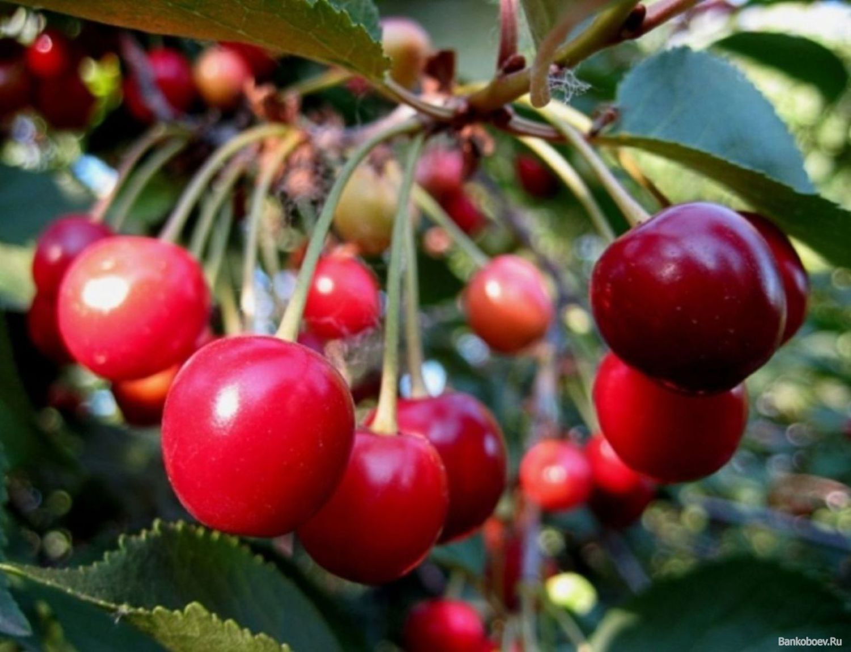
> Need depth of the dark red cherry at (x=256, y=434) from the camera. Tell me briefly.
123 millimetres or so.
> What's the as-the-crow-flies distance from the cherry stem at (x=394, y=300) to the dark red cherry at (x=256, y=434)? Tell me briefly.
Looks like 30 millimetres.
> Along the viewing direction, how far away is the cherry stem at (x=394, y=300)? Tell me briefly.
Estimated at 148 millimetres.
